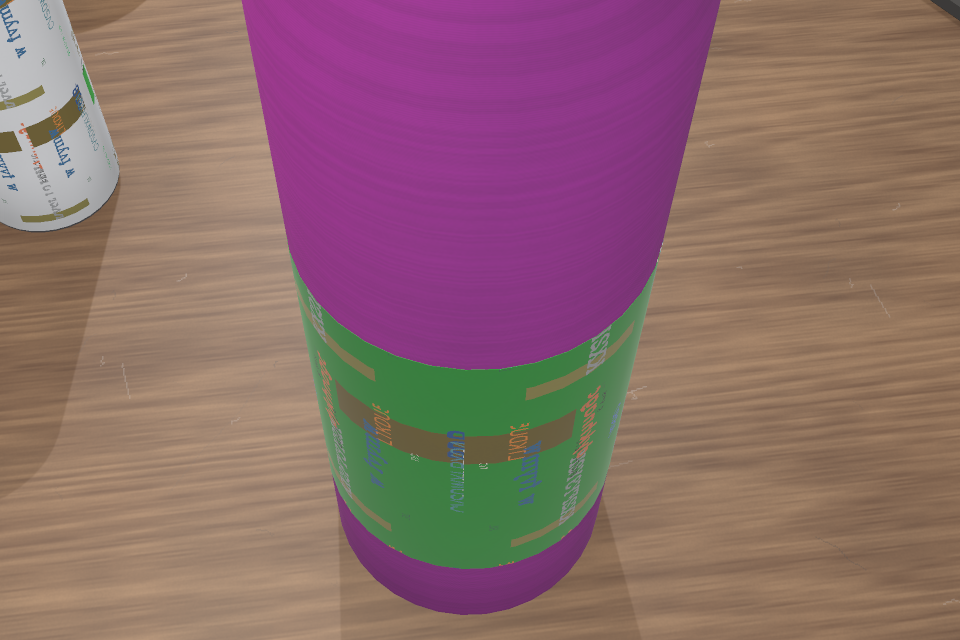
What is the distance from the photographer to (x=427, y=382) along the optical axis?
0.891ft

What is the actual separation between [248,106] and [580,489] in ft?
0.81

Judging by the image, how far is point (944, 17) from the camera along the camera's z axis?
544mm

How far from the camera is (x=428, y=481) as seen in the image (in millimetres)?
315

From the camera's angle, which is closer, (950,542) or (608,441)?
(608,441)

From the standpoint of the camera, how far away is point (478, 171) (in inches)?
8.23

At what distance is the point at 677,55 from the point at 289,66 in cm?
6.5

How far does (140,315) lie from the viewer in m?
0.45

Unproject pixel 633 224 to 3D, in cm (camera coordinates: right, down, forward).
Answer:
(3.0, -1.9, 24.2)

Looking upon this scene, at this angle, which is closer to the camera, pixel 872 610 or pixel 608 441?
pixel 608 441

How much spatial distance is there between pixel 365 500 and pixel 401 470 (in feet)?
0.12

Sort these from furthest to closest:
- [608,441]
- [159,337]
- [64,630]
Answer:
[159,337] > [64,630] > [608,441]

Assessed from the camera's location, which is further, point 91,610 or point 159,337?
point 159,337

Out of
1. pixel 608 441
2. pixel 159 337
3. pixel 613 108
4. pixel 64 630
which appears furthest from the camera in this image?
pixel 159 337

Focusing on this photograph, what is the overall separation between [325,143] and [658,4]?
0.202 feet

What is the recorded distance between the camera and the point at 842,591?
0.40 meters

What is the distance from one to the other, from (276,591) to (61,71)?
0.617 ft

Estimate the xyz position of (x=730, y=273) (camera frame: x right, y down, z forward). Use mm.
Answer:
(95, -18, 469)

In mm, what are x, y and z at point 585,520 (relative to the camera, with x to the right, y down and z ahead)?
(32, 61, 377)

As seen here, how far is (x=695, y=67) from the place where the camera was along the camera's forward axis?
219 mm

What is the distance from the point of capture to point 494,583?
0.37 m

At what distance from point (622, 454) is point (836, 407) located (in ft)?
0.26

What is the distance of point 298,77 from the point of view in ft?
0.68
